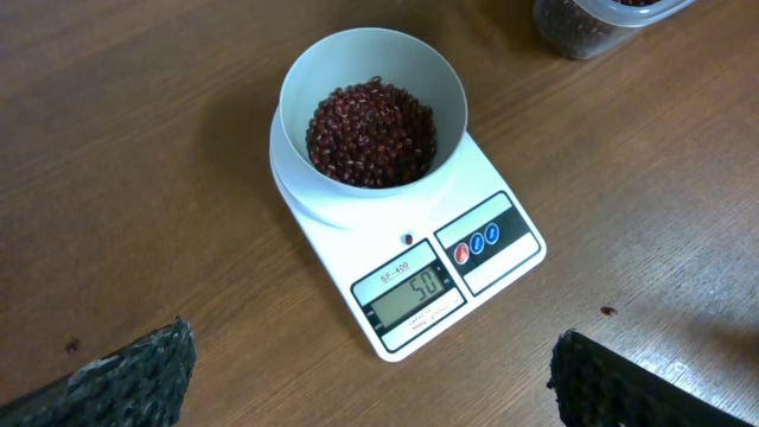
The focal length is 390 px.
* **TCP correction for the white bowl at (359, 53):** Left: 1.4 centimetres / up: 5.4 centimetres.
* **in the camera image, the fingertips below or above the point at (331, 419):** Above.
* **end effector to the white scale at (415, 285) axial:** 15.6 centimetres.
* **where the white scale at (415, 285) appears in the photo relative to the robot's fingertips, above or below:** Above.
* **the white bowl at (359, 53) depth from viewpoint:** 27.6 centimetres.
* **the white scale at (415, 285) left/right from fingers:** Right: 2.6 centimetres.
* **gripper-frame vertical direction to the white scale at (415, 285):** Down.
